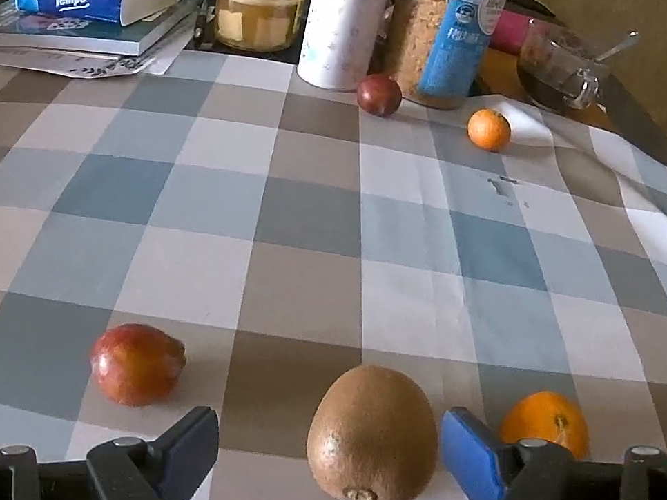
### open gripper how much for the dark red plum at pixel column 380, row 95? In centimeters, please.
Around 3.7 cm

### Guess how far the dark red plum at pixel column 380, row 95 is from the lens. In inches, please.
Around 15.5 in

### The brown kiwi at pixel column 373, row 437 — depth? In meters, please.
Around 0.178 m

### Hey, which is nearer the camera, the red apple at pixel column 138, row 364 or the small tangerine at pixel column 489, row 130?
The red apple

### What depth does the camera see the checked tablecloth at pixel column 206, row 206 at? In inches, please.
Around 11.8 in

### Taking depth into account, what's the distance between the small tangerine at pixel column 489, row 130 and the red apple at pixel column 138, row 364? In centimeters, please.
Around 33.8 cm

